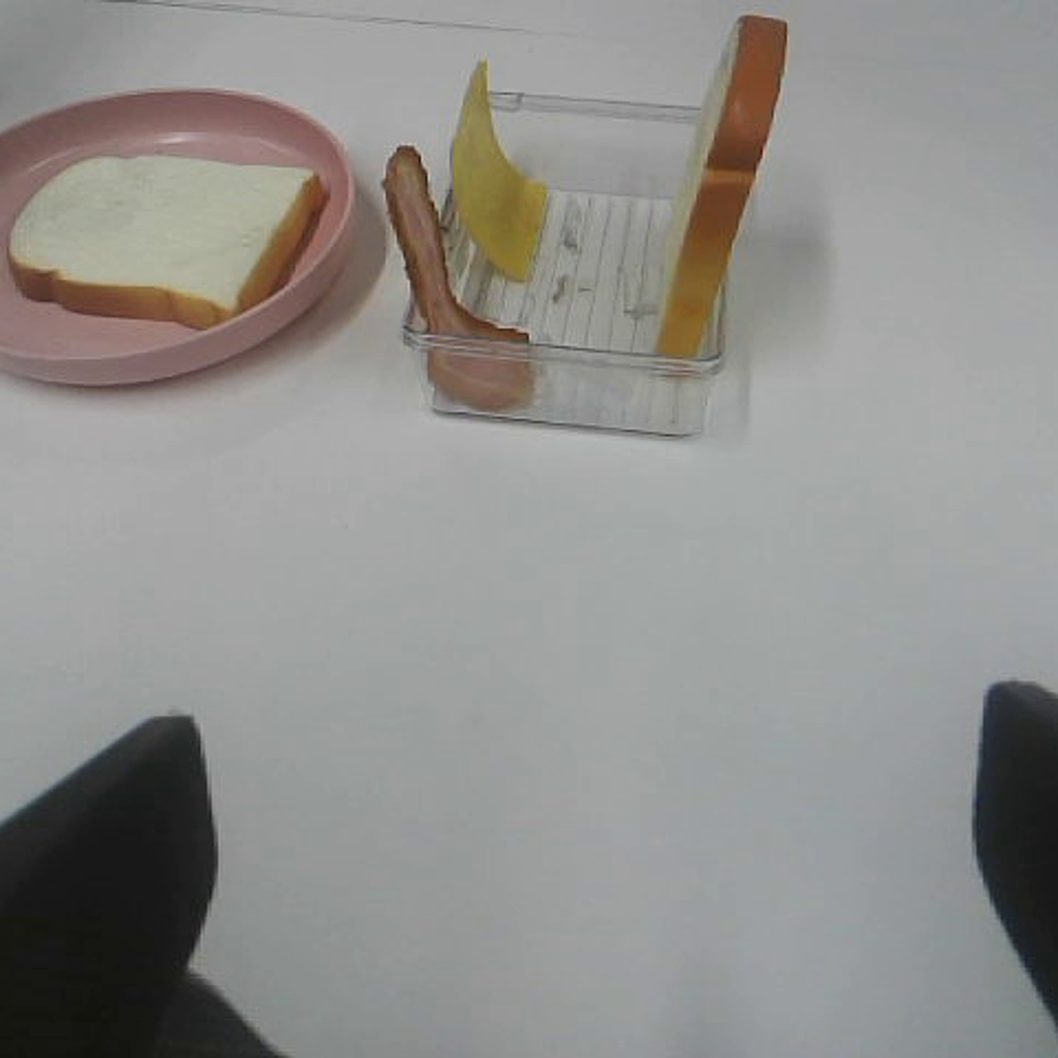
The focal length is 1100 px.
Operator: In the real world, how wide is the bread located at (148, 236)?
Robot: roughly 13.0 centimeters
Operator: the depth at the bread located at (148, 236)?
Robot: Around 51.4 centimeters.
